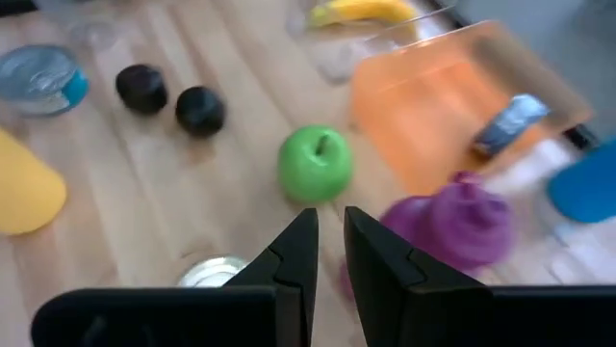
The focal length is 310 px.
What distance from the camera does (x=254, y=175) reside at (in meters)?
0.36

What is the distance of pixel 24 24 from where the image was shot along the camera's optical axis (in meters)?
0.43

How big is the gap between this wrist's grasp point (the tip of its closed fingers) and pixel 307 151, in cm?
19.9

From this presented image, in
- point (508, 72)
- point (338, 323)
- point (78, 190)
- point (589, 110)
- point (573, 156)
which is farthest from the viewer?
point (508, 72)

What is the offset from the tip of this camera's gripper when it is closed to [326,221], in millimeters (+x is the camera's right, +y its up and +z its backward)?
(12, -37, -237)

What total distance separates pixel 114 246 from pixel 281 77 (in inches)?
11.33

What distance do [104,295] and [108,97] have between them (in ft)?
1.42

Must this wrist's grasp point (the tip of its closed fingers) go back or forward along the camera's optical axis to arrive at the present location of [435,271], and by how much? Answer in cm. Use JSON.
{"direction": "back", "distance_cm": 4.6}

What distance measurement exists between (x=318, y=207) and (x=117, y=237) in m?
0.21

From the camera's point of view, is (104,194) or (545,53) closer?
(104,194)

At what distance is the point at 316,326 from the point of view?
0.30 meters

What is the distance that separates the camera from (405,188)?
375mm

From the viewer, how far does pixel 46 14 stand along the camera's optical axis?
44.2 cm

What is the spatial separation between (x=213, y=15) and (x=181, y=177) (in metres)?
0.28

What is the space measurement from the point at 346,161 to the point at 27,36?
0.46 meters

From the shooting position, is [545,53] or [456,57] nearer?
[456,57]

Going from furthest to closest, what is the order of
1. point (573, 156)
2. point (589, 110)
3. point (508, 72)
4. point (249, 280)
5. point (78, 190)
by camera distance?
point (508, 72), point (573, 156), point (589, 110), point (78, 190), point (249, 280)

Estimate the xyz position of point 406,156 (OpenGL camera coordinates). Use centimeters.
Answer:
(12.6, 1.8, -39.5)

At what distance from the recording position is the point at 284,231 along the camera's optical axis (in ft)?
0.28

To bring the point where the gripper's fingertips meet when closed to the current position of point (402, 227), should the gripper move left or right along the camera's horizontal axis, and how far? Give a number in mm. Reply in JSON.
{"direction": "right", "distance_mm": 50}

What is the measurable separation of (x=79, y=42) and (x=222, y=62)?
0.20 m

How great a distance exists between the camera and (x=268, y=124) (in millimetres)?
398

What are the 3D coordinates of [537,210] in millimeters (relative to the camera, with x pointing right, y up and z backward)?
(285, -49, -382)

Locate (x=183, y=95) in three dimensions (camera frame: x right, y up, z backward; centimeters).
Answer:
(-13.6, 8.2, -34.4)

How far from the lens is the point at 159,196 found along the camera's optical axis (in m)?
0.34

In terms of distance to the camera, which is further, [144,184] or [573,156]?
[573,156]

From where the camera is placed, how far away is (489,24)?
0.45 metres
